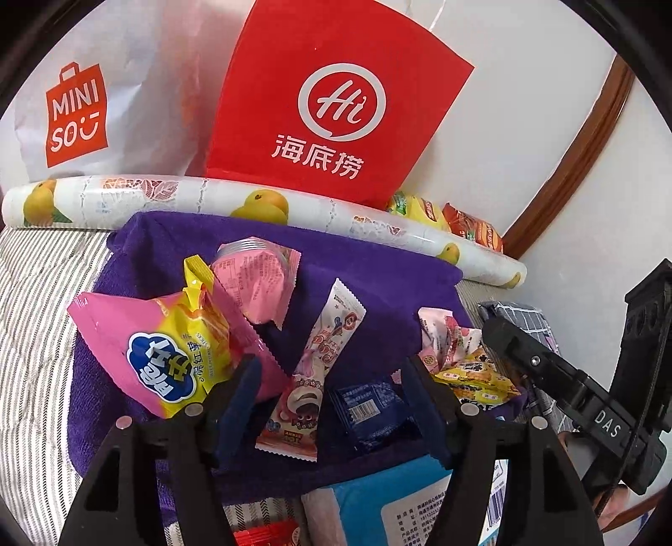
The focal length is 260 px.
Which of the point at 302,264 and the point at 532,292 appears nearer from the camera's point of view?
the point at 302,264

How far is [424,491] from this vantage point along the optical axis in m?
0.10

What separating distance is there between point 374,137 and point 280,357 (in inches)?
8.88

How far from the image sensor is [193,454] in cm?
5.3

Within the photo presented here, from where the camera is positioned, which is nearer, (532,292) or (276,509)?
(276,509)

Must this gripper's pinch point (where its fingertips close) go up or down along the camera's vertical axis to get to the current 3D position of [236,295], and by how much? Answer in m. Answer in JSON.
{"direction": "up", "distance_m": 0.033}

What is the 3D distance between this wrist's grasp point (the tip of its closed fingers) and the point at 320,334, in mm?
36

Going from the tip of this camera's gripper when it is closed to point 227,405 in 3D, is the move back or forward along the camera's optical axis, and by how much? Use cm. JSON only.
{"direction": "back", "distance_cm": 5.4}

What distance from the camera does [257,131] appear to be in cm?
20.4

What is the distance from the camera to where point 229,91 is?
16.4 cm

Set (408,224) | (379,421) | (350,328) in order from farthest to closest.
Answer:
(408,224) → (350,328) → (379,421)

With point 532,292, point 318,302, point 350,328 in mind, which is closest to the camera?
point 350,328

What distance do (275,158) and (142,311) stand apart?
0.20 m

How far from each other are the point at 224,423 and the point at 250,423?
0.08 m

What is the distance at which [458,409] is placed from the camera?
0.240 ft

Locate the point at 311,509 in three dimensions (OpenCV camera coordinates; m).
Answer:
(-0.011, 0.122, 0.106)

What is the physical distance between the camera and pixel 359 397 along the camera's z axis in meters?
0.17

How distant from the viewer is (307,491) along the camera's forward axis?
4.09 inches

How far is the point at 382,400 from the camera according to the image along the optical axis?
6.68 inches

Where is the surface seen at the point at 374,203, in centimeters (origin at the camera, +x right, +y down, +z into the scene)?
(5.2, -10.6, 29.7)

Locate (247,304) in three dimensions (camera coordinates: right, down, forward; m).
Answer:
(-0.052, 0.008, 0.153)

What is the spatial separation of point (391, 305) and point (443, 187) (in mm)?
318

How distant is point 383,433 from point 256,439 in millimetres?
84

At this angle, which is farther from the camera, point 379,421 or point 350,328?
point 350,328

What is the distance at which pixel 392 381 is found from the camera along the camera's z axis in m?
0.19

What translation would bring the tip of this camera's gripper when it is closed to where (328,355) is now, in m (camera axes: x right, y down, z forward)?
(-0.002, 0.008, 0.036)

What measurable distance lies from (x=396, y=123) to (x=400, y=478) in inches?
11.43
